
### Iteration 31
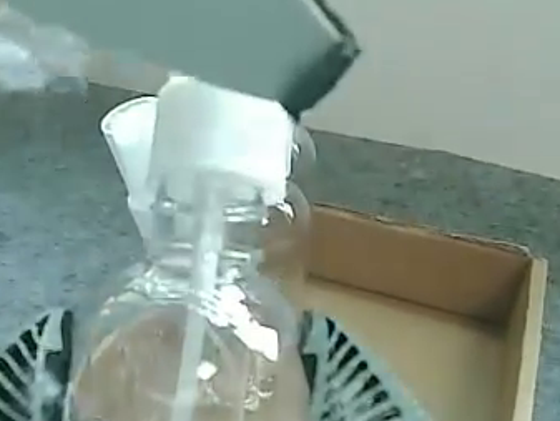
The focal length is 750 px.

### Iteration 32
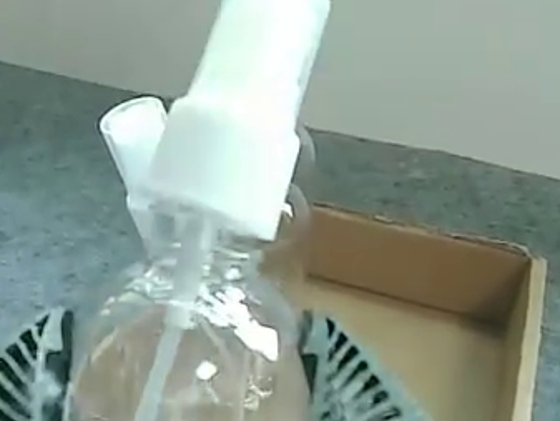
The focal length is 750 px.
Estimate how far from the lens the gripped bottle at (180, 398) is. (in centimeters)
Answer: 10.7cm
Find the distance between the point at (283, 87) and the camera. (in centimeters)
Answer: 11.6cm
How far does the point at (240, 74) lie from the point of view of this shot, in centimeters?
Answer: 11.5cm
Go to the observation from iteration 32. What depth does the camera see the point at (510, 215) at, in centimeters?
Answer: 42.9cm
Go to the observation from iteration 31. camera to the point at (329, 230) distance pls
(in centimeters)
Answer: 35.6cm
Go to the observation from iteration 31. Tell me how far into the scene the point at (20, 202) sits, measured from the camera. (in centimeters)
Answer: 41.7cm
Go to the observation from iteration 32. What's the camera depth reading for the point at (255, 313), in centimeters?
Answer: 11.4cm
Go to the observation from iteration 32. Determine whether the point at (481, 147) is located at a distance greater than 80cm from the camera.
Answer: no
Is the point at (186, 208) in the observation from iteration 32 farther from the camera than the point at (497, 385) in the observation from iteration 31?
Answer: no
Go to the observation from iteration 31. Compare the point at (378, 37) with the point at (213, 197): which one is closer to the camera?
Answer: the point at (213, 197)
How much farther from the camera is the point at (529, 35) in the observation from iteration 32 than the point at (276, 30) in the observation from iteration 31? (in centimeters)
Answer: 34.9cm
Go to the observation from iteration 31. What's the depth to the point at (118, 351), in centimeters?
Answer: 11.3cm
